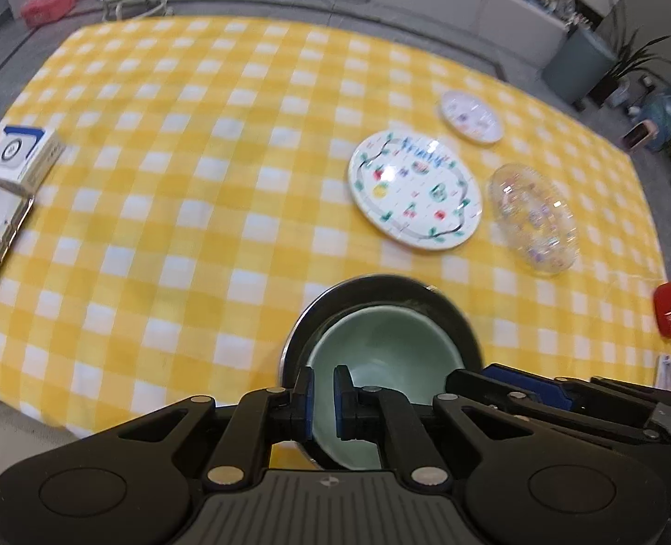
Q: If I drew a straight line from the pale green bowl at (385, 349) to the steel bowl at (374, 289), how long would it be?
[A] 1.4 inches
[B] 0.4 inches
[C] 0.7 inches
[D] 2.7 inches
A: A
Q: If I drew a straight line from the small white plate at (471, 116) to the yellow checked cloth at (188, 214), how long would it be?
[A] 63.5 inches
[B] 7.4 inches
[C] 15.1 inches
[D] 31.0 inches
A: C
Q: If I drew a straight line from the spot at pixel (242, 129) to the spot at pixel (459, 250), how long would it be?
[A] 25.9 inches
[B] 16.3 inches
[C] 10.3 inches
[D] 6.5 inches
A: C
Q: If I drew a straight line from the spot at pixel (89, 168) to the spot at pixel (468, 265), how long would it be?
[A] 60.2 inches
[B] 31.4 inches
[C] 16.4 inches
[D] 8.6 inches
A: C
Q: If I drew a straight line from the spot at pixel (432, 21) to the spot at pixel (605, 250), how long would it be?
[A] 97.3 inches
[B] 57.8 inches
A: B
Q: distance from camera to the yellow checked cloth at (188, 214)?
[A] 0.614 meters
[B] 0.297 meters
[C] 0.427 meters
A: B
